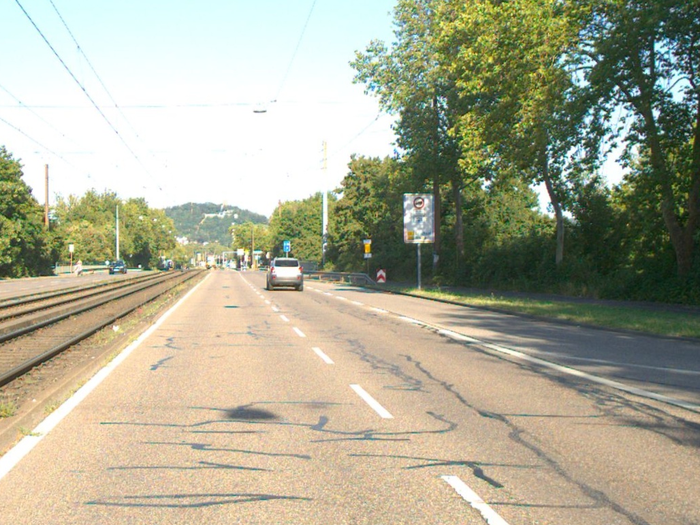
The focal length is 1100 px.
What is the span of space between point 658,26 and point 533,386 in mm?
26716

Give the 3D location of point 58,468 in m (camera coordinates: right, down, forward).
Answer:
(-2.18, 1.47, 8.09)

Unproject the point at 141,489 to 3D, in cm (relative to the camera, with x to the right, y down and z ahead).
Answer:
(-141, 146, 736)

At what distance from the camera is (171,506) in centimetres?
693

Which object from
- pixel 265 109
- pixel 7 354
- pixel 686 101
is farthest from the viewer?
pixel 265 109

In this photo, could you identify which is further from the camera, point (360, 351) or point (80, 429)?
point (360, 351)

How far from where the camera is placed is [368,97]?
65.9 metres

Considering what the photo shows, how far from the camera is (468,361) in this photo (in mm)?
18053

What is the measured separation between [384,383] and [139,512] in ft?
25.9

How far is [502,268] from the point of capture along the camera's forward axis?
58767 mm

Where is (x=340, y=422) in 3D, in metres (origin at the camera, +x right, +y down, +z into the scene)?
(-0.09, 1.49, 10.74)

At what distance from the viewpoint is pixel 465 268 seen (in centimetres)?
6327

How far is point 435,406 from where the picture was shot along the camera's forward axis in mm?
11990

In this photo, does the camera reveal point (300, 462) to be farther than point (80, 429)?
No

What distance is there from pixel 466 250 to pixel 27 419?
55.2m

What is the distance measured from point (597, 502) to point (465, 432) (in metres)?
2.92

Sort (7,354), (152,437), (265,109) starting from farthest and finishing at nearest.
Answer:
(265,109) > (7,354) > (152,437)

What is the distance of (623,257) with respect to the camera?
5524 centimetres

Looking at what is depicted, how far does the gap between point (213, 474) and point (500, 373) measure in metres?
8.61

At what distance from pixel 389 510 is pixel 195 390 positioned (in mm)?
6558

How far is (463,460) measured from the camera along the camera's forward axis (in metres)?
8.85

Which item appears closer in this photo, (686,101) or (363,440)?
(363,440)

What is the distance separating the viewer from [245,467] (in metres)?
8.23
